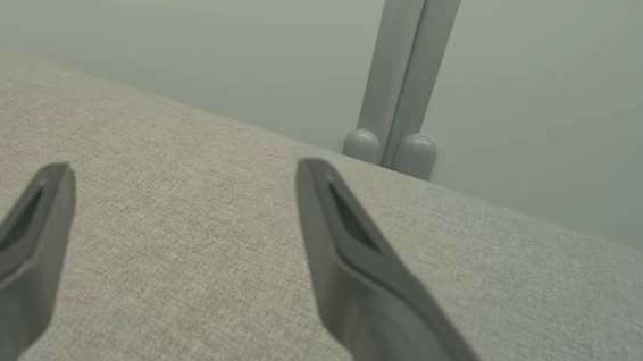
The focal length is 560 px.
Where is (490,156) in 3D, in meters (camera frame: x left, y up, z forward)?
(-0.169, 0.027, 0.651)

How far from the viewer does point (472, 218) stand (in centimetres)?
32.0

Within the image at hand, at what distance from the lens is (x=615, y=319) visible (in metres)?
0.27

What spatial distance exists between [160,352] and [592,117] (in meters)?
0.52

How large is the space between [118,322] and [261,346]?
0.174 feet

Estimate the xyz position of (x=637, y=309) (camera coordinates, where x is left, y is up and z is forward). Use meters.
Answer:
(-0.130, -0.053, 0.283)

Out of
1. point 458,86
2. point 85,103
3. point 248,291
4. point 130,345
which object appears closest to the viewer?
point 130,345

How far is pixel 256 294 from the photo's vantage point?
0.23 metres

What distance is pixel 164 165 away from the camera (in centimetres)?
29.8

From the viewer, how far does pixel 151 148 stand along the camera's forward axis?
315 millimetres

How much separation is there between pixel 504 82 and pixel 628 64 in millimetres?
98

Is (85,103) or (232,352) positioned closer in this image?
(232,352)

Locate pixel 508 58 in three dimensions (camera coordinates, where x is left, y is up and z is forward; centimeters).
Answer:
(-17.4, 11.9, 59.5)

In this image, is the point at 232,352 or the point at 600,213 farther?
the point at 600,213

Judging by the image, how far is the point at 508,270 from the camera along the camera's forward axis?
0.937 feet

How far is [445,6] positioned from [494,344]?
419 millimetres

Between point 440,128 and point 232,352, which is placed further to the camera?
point 440,128

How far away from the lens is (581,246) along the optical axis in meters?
0.32

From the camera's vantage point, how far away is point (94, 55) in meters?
0.70

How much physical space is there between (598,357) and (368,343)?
198mm

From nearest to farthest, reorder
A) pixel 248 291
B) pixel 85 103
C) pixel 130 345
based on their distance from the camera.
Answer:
1. pixel 130 345
2. pixel 248 291
3. pixel 85 103

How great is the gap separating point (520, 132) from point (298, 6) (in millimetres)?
256

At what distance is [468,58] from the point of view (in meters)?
0.60
